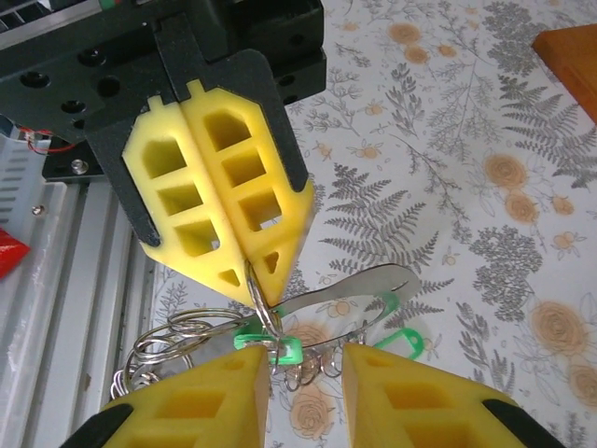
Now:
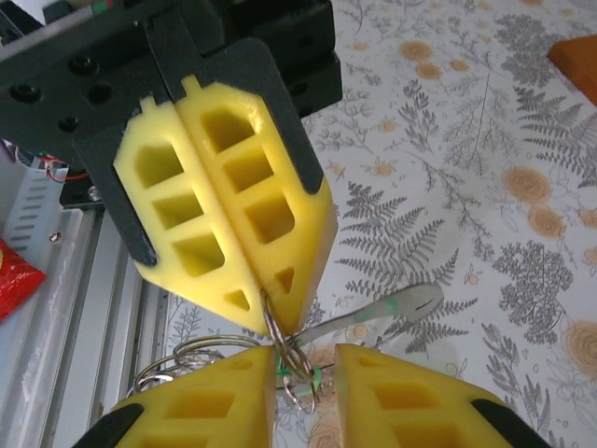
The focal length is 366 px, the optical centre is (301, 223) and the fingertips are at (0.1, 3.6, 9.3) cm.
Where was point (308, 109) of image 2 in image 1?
[294, 97]
